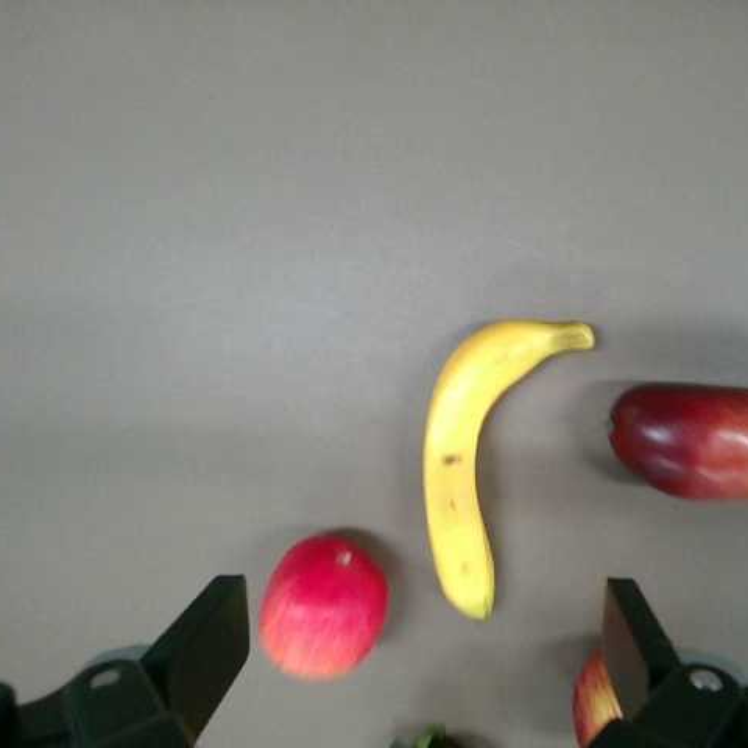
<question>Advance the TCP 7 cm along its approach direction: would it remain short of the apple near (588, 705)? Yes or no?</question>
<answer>Yes.</answer>
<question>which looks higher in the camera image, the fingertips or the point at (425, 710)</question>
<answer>The fingertips.</answer>
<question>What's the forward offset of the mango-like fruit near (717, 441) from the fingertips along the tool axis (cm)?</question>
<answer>15 cm.</answer>
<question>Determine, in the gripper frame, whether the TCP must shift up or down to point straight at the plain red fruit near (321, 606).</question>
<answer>Down.</answer>
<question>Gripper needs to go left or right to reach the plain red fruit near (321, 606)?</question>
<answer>Left.</answer>
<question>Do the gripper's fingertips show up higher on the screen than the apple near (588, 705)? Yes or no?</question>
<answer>Yes.</answer>
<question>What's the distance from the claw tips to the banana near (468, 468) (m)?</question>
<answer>0.19 m.</answer>
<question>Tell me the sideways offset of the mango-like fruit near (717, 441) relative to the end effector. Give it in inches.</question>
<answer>Right by 6 in.</answer>
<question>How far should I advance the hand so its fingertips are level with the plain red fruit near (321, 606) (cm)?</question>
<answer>17 cm.</answer>
